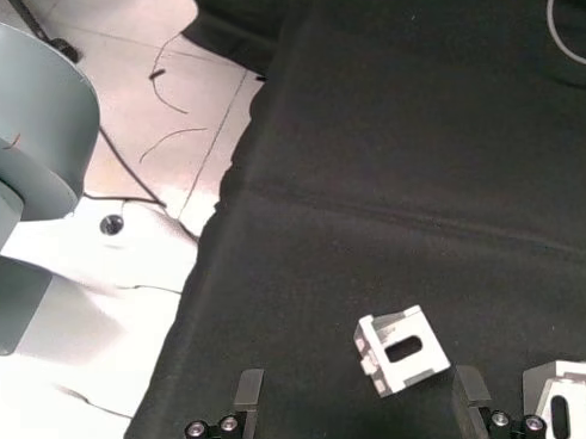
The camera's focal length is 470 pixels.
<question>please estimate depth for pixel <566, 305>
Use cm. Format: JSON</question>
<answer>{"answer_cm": 24.9}</answer>
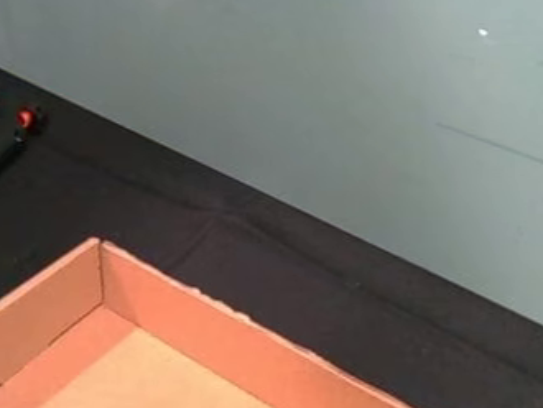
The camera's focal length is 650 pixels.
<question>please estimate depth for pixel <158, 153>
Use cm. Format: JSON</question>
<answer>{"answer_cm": 42.6}</answer>
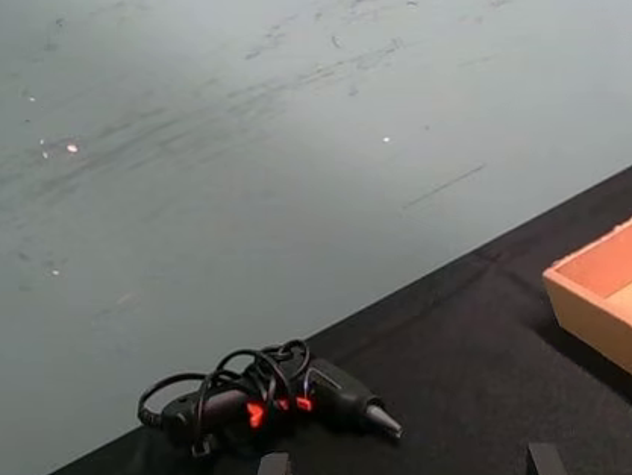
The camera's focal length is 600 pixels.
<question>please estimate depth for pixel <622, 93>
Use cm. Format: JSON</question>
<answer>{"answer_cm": 75.4}</answer>
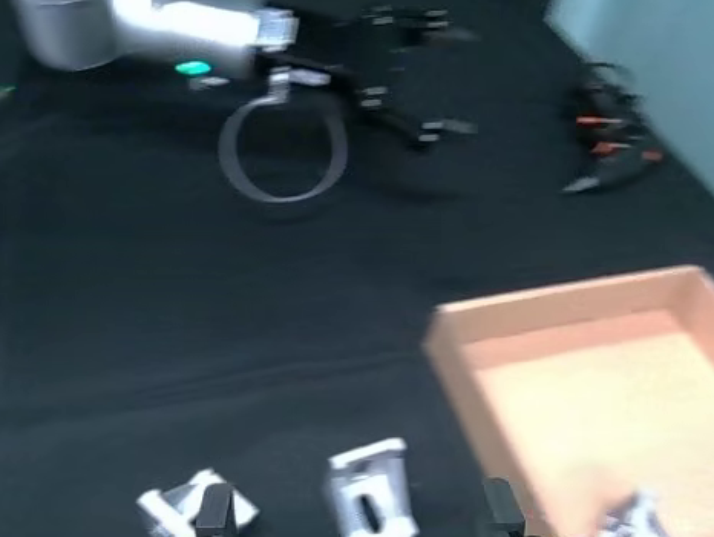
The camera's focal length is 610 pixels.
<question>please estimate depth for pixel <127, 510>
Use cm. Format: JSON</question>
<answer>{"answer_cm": 28.8}</answer>
